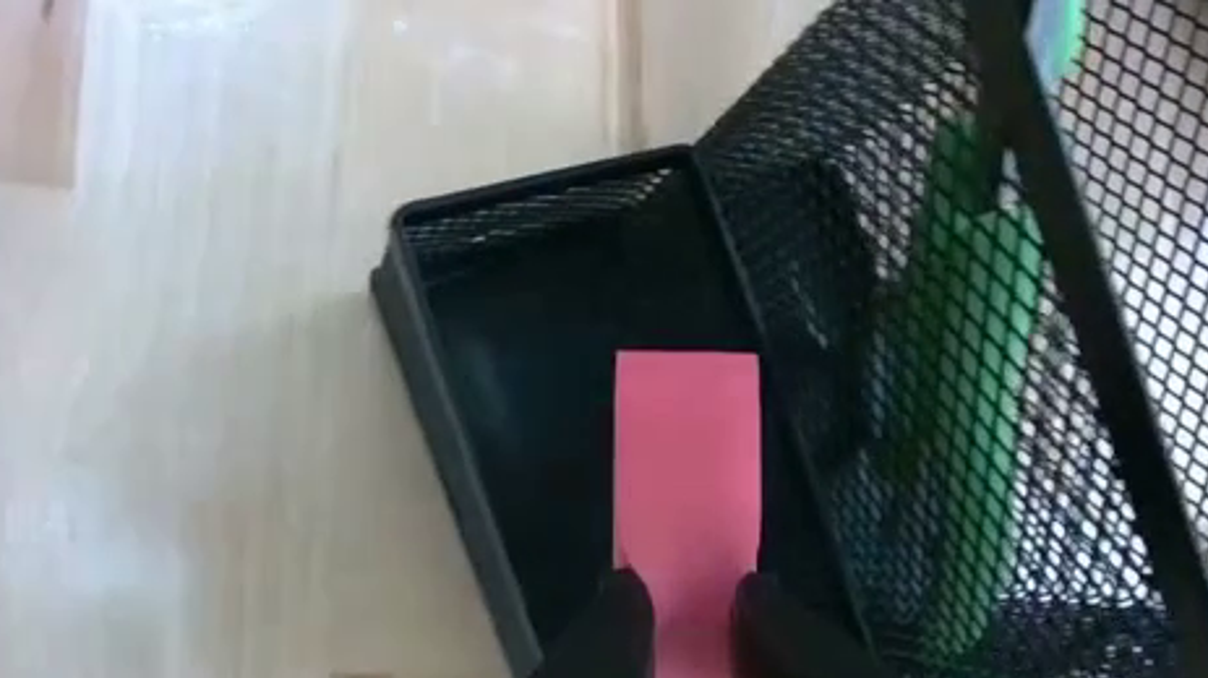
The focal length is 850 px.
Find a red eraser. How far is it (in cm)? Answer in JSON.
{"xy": [687, 522], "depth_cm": 10.0}
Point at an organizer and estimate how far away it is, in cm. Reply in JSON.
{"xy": [481, 496], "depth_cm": 13.5}
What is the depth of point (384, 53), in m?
0.162
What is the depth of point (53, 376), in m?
0.138
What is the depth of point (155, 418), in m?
0.143
